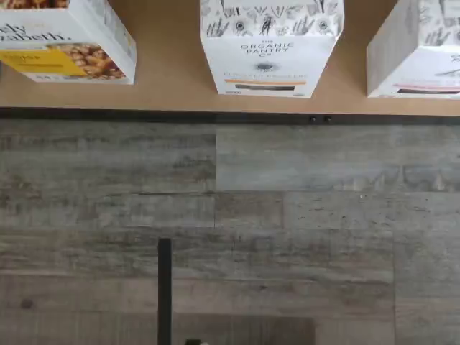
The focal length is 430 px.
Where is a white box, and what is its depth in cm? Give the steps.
Position in the image: (272, 53)
Edges: (203, 49), (333, 49)
Span in the image = 333 - 203 = 130 px
Actual span ~ 11.9 cm
Distance = focal length * actual span / span in the image = 430 * 11.9 / 130 = 39.4 cm
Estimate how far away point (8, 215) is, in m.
0.633
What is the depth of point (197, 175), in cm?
62.3
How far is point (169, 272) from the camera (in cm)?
61.2
